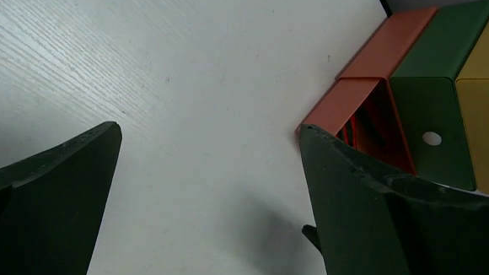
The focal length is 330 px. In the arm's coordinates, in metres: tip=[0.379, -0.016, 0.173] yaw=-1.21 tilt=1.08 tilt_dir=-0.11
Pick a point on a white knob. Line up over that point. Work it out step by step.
White knob: pixel (432, 138)
Where the gripper would land: (89, 116)
Gap right in the image ≈ 0.388 m
Gap up in the image ≈ -0.035 m
Image right, in the arm's axes = (cos(yaw), sin(yaw)) = (cos(-1.21), sin(-1.21)) = (0.353, -0.936)
Image up, in the arm's axes = (-sin(yaw), cos(yaw)) = (0.936, 0.353)
Move = gap right × image right + gap up × image up = 0.388 × (0.353, -0.936) + (-0.035) × (0.936, 0.353) = (0.104, -0.376) m
New position = tip + move = (0.379, -0.016) + (0.104, -0.376) = (0.483, -0.392) m
Distance to move = √(0.104² + (-0.376)²) = 0.390 m
Lined up before the move (within 0.02 m)? 0.390 ≥ 0.02, so no
